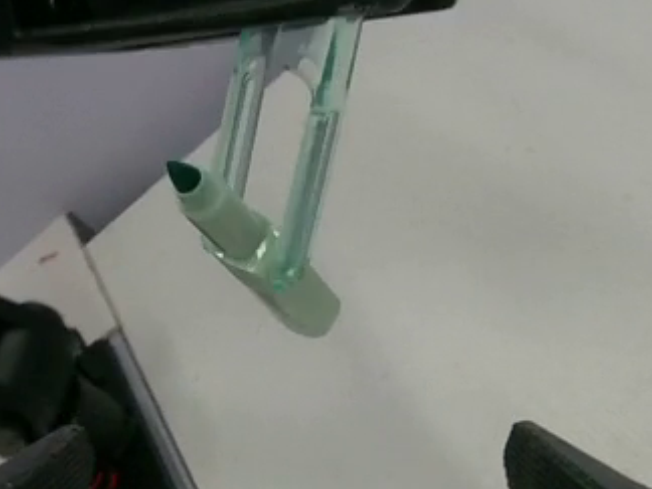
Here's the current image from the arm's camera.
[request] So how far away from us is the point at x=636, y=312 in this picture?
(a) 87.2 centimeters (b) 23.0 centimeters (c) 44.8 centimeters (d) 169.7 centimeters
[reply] (c)
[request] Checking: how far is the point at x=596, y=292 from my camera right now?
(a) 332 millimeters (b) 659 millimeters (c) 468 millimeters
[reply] (c)
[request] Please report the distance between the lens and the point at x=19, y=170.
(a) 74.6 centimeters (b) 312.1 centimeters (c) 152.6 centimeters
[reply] (a)
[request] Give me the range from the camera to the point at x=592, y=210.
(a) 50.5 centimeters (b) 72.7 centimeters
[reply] (a)
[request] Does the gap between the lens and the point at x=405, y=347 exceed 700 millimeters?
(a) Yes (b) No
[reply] (b)
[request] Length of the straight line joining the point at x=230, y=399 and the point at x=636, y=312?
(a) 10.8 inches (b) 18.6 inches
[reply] (a)
